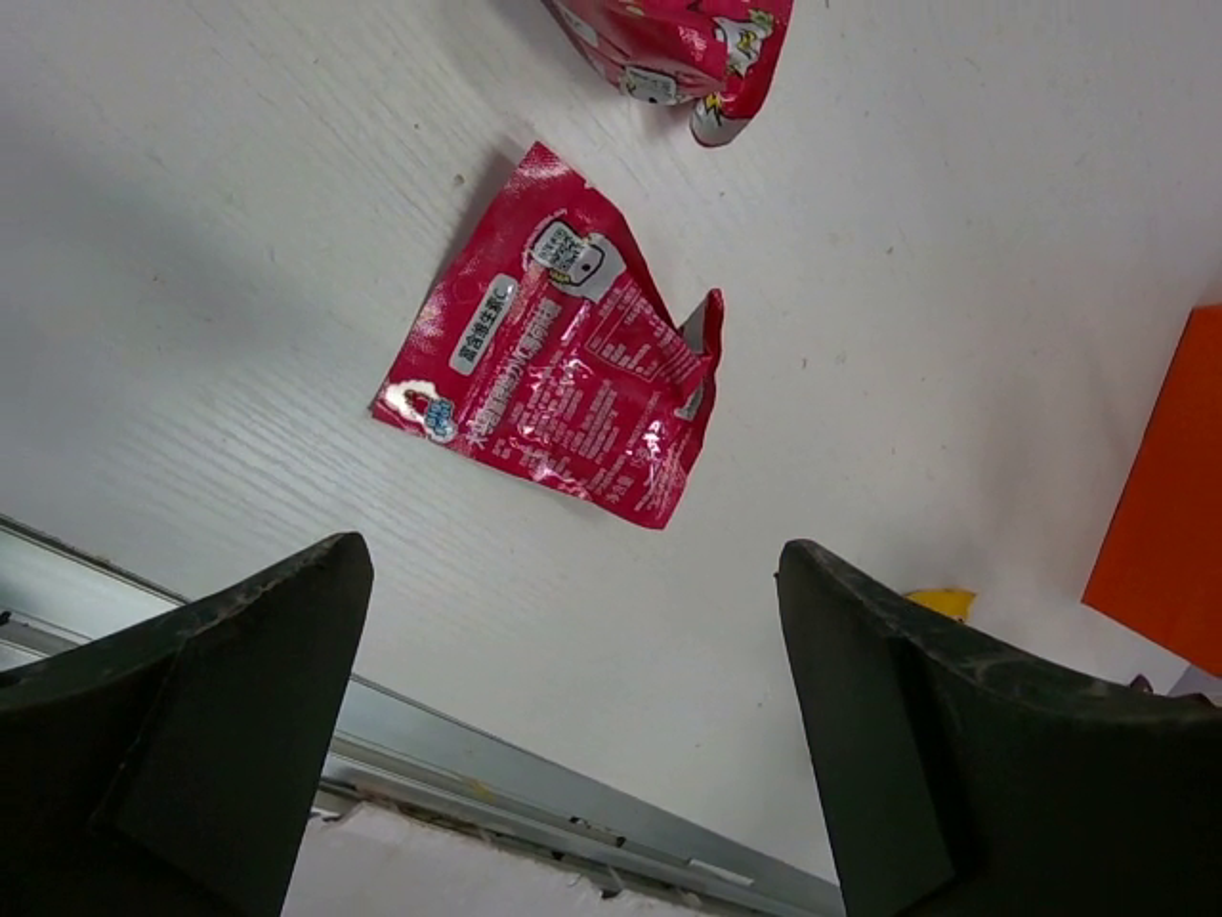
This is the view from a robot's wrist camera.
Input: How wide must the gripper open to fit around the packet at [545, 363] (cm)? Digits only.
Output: 9.0
